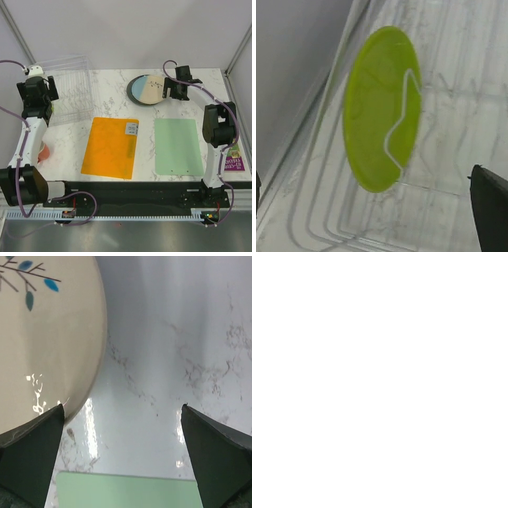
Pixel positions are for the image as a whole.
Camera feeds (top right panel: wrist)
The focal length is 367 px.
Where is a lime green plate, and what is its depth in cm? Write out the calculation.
Location: (381, 108)
Opposite edges: (382, 28), (382, 191)
Size in the image = 191 - 28 = 163 px
True size ≈ 14.5 cm
Depth = focal length * true size / size in the image = 367 * 14.5 / 163 = 32.6 cm
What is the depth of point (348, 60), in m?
0.455
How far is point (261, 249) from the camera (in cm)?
39.9
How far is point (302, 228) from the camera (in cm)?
39.8
